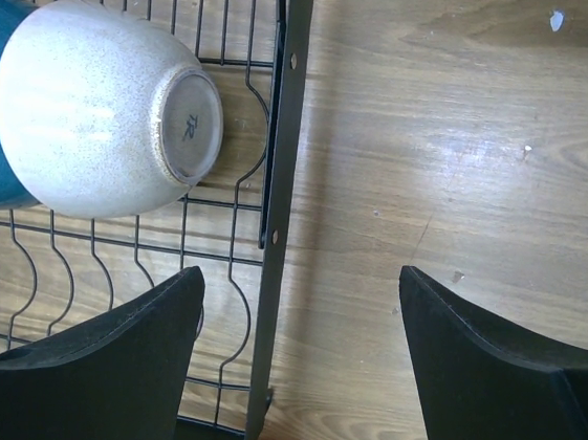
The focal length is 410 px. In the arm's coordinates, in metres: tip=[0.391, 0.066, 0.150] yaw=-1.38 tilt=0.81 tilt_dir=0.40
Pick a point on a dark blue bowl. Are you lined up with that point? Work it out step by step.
Dark blue bowl: at (2, 11)
Where the gripper would land, going straight down: (347, 234)
Gap right in the picture ≈ -0.154 m
Gap up in the picture ≈ 0.119 m
Picture right, in the arm's axes = (cos(yaw), sin(yaw)) = (cos(-1.38), sin(-1.38)) = (0.190, -0.982)
Picture up, in the arm's axes = (-sin(yaw), cos(yaw)) = (0.982, 0.190)
Move = gap right × picture right + gap up × picture up = -0.154 × (0.190, -0.982) + 0.119 × (0.982, 0.190) = (0.088, 0.174) m
Target = tip + move = (0.391, 0.066) + (0.088, 0.174) = (0.479, 0.240) m
Distance to move = √(0.088² + 0.174²) = 0.195 m
Lined up (within 0.02 m)? 0.195 ≥ 0.02, so no
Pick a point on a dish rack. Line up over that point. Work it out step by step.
Dish rack: at (242, 18)
Where the gripper would land, going straight down: (347, 234)
Gap right in the picture ≈ -0.068 m
Gap up in the picture ≈ 0.144 m
Picture right, in the arm's axes = (cos(yaw), sin(yaw)) = (cos(-1.38), sin(-1.38)) = (0.190, -0.982)
Picture up, in the arm's axes = (-sin(yaw), cos(yaw)) = (0.982, 0.190)
Move = gap right × picture right + gap up × picture up = -0.068 × (0.190, -0.982) + 0.144 × (0.982, 0.190) = (0.128, 0.094) m
Target = tip + move = (0.391, 0.066) + (0.128, 0.094) = (0.519, 0.160) m
Distance to move = √(0.128² + 0.094²) = 0.159 m
Lined up to begin with (within 0.02 m)? 0.159 ≥ 0.02, so no
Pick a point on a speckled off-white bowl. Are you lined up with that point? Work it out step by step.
Speckled off-white bowl: at (109, 112)
Where the gripper would land, going straight down: (347, 234)
Gap right in the picture ≈ -0.088 m
Gap up in the picture ≈ 0.065 m
Picture right, in the arm's axes = (cos(yaw), sin(yaw)) = (cos(-1.38), sin(-1.38)) = (0.190, -0.982)
Picture up, in the arm's axes = (-sin(yaw), cos(yaw)) = (0.982, 0.190)
Move = gap right × picture right + gap up × picture up = -0.088 × (0.190, -0.982) + 0.065 × (0.982, 0.190) = (0.047, 0.099) m
Target = tip + move = (0.391, 0.066) + (0.047, 0.099) = (0.438, 0.165) m
Distance to move = √(0.047² + 0.099²) = 0.110 m
Lined up (within 0.02 m)? 0.110 ≥ 0.02, so no
